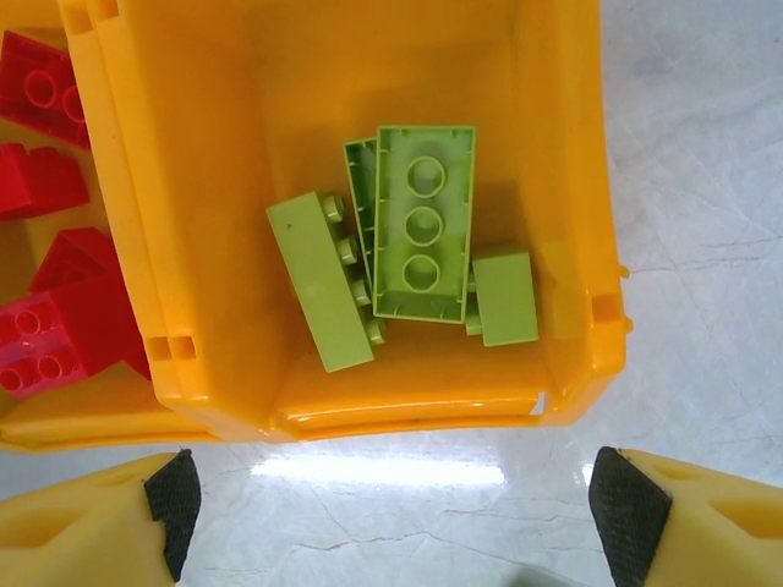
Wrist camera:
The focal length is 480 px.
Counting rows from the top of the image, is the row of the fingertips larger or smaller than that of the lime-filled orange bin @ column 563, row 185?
The row number is larger for the fingertips.
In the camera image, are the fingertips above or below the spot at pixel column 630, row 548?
The fingertips appear above the spot at pixel column 630, row 548 in the camera image.
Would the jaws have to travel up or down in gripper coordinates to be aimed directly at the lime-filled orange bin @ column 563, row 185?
It's up.
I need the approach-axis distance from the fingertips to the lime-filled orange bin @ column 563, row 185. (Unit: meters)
Approx. 0.050 meters.
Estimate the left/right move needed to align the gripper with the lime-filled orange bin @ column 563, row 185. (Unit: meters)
Probably 0.042 meters to the right.
